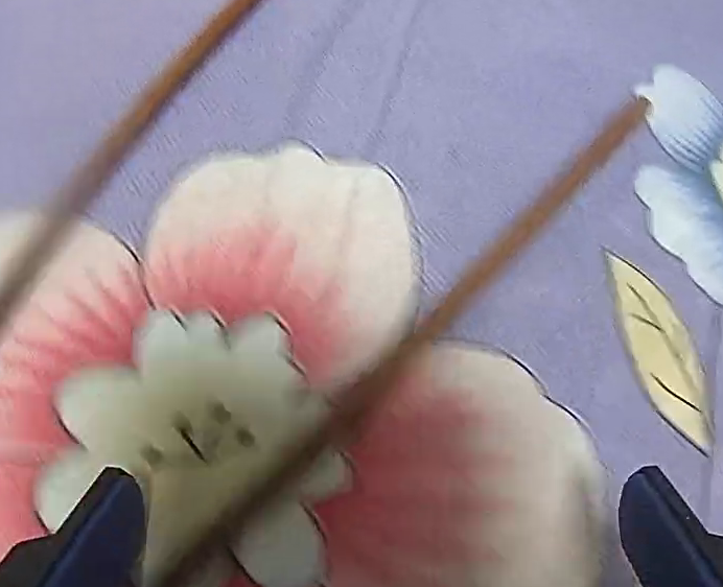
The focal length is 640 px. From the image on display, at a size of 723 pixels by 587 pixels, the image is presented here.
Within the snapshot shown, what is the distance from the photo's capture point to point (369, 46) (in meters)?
0.200

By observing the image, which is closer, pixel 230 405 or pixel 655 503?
pixel 655 503

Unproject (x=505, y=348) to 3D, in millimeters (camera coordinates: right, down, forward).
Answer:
(35, 13, 153)

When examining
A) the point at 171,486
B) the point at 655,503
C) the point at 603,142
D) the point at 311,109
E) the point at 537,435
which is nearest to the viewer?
the point at 655,503

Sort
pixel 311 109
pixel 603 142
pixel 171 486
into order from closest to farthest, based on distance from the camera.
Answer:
1. pixel 171 486
2. pixel 311 109
3. pixel 603 142

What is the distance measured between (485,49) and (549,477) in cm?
14.9

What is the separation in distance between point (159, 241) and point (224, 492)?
0.062 m

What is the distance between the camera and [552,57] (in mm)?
220

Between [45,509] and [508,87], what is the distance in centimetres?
18.4

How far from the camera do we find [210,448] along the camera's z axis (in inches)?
4.99

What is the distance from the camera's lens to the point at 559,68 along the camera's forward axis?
0.217m

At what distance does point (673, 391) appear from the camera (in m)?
0.157

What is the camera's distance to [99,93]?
0.168 metres

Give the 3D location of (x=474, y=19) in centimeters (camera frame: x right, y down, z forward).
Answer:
(4.2, -10.2, 22.2)

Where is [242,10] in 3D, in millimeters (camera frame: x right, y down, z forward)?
(-40, -94, 197)

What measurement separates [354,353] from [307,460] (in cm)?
2.7

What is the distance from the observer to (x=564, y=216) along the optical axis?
0.591 ft

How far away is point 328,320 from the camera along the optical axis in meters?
0.148

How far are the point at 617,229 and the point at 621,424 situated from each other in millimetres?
63

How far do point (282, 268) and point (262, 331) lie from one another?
17mm

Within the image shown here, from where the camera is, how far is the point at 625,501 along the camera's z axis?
10.9cm

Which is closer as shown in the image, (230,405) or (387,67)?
(230,405)
